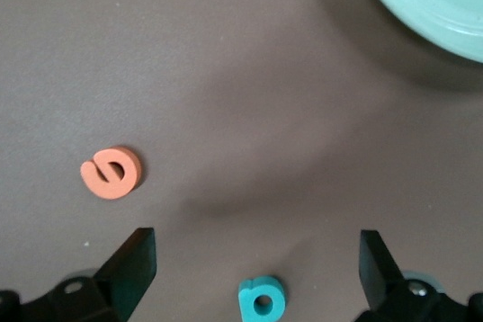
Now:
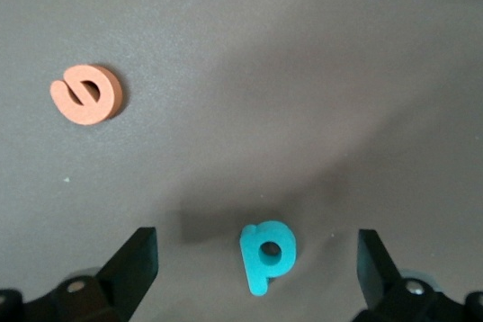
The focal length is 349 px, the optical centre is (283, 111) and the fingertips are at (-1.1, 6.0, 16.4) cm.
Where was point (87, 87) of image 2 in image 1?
[113, 167]
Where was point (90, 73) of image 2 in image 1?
[116, 155]
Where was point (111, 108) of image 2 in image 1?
[134, 184]
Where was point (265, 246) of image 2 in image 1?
[259, 299]
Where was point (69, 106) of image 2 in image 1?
[97, 183]
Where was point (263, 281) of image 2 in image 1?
out of view
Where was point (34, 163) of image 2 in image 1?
[59, 232]
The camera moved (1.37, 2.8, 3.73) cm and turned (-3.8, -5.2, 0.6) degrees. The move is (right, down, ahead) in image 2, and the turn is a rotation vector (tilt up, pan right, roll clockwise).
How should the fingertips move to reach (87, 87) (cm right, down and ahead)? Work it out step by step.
Match in image 1: (113, 167)
Lens distortion: small
With the camera's turn undone = (113, 167) rotated by (3.8, 5.2, -0.6) degrees = (152, 143)
Shift in x = 152 - 87 = 65 px
Pixels from centre = 152 - 283 = -131 px
Depth = (focal length * move right - pixels from centre * move ahead) / shift = (349 * 1.37 - (-131) * 3.73) / 65 = (478.13 - (-488.63)) / 65 = 966.76 / 65 = 14.9 cm
Right of the camera = (x - centre x) * depth / focal length = (87 - 283) * 14.9 / 349 = -8.4 cm
Down from the camera = (y - centre y) * depth / focal length = (87 - 111) * 14.9 / 349 = -1.0 cm
Offset = (right, down, depth) - fingertips = (-8.4, -1.0, 14.9) - (-1.1, 6.0, 16.4) = (-7.3, -7.0, -1.5) cm
Would the fingertips close on that exact spot? no
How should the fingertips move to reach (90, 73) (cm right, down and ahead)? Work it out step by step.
Match in image 1: (116, 155)
Lens distortion: small
With the camera's turn undone = (116, 155) rotated by (3.8, 5.2, -0.6) degrees = (155, 132)
Shift in x = 155 - 90 = 65 px
Pixels from centre = 155 - 283 = -128 px
Depth = (focal length * move right - pixels from centre * move ahead) / shift = (349 * 1.37 - (-128) * 3.73) / 65 = (478.13 - (-477.44)) / 65 = 955.57 / 65 = 14.7 cm
Right of the camera = (x - centre x) * depth / focal length = (90 - 283) * 14.7 / 349 = -8.1 cm
Down from the camera = (y - centre y) * depth / focal length = (73 - 111) * 14.7 / 349 = -1.6 cm
Offset = (right, down, depth) - fingertips = (-8.1, -1.6, 14.7) - (-1.1, 6.0, 16.4) = (-7.0, -7.6, -1.7) cm
Would the fingertips close on that exact spot? no
